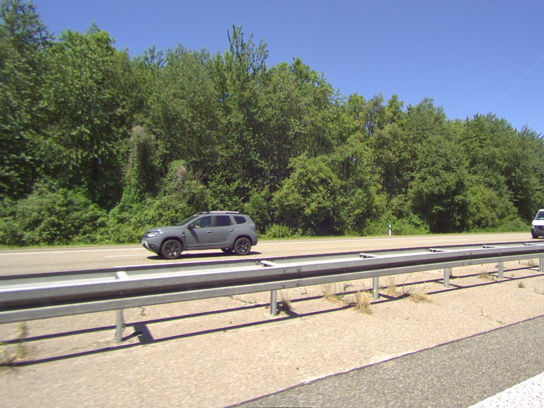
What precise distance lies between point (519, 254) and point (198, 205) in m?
23.1

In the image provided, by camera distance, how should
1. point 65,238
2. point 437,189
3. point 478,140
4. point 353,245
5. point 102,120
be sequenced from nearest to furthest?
point 353,245
point 65,238
point 102,120
point 437,189
point 478,140

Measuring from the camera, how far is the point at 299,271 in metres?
4.55

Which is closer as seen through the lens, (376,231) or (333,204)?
(333,204)

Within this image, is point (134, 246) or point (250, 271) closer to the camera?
point (250, 271)

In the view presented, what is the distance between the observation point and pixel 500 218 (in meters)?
48.3

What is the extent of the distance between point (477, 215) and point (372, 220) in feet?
53.8

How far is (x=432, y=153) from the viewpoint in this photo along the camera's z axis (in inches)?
1559

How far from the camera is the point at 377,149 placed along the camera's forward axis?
39.5 m

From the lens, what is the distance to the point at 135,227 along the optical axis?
24.4 m

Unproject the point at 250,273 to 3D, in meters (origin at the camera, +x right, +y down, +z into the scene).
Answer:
(-0.26, 0.82, 4.16)

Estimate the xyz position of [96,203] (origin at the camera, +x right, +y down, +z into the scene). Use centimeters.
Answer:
(-1322, -1, 2586)

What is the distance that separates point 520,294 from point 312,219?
2578 centimetres

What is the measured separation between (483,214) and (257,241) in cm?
3994

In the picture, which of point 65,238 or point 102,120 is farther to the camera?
point 102,120

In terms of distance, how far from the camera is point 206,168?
98.6 ft

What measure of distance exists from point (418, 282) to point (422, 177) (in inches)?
1479

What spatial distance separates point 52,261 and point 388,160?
1410 inches

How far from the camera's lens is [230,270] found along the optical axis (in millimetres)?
4818

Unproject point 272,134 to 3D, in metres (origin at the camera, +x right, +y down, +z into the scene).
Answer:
(0.08, -6.74, 33.89)

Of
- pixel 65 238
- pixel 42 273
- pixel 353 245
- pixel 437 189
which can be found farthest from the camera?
pixel 437 189

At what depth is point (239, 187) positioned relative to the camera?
30.9 meters

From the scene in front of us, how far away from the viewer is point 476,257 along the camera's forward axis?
21.5ft
